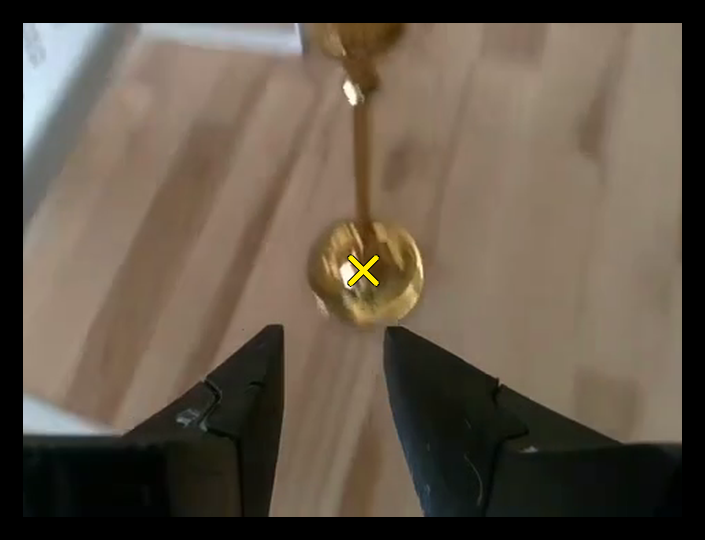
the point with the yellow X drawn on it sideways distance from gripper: Right 3.2 cm.
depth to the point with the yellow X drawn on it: 26.0 cm.
